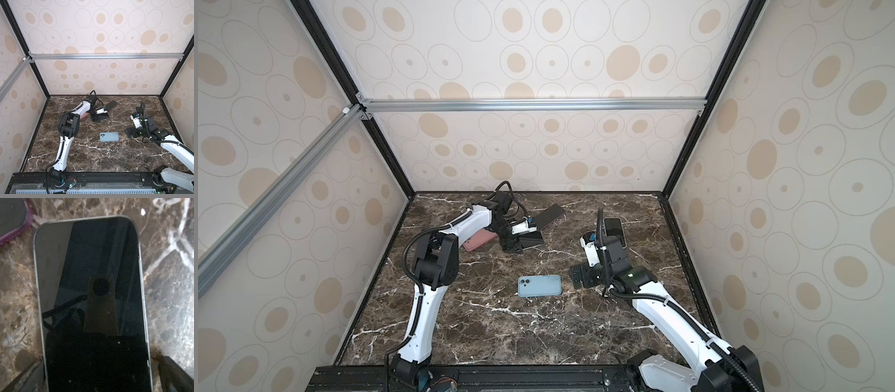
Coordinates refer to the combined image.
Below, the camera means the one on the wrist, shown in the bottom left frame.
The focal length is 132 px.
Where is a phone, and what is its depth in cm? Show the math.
Location: (91, 292)
Opposite edges: (40, 319), (145, 309)
Span in pixels = sqrt((145 - 40)**2 + (319 - 309)**2) = 105 px
Real span ~ 7.3 cm
Depth = focal length * real span / span in pixels = 132 * 7.3 / 105 = 9.2 cm
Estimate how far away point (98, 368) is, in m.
0.090
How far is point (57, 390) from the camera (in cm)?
9.0
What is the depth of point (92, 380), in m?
0.090
